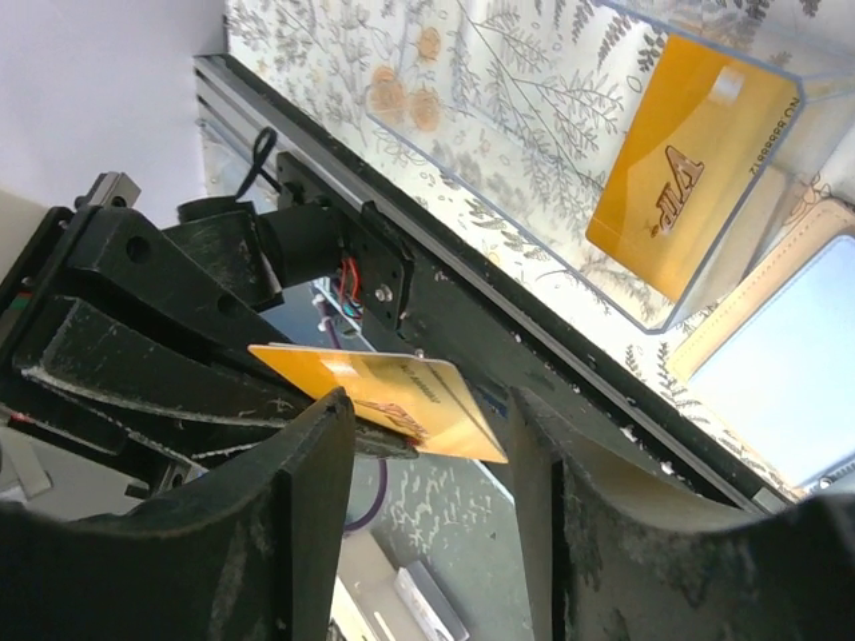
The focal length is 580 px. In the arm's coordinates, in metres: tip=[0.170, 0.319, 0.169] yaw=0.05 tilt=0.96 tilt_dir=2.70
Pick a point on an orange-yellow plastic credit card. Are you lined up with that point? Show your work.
Orange-yellow plastic credit card: at (405, 390)
Where the gripper would land if lowered straight down: (460, 384)
Error right in the image ≈ -0.014 m
Error up in the image ≈ -0.006 m
Image right, in the arm's axes = (cos(yaw), sin(yaw)) = (cos(0.05), sin(0.05)) = (0.999, 0.050)
Image up, in the arm's axes = (-sin(yaw), cos(yaw)) = (-0.050, 0.999)
Move = error right × image right + error up × image up = -0.014 × (0.999, 0.050) + (-0.006) × (-0.050, 0.999) = (-0.014, -0.007) m
Target = tip + move = (0.170, 0.319) + (-0.014, -0.007) = (0.156, 0.312) m
Distance to move = √((-0.014)² + (-0.007)²) = 0.016 m
Lined up (within 0.02 m)? 0.016 < 0.02, so yes
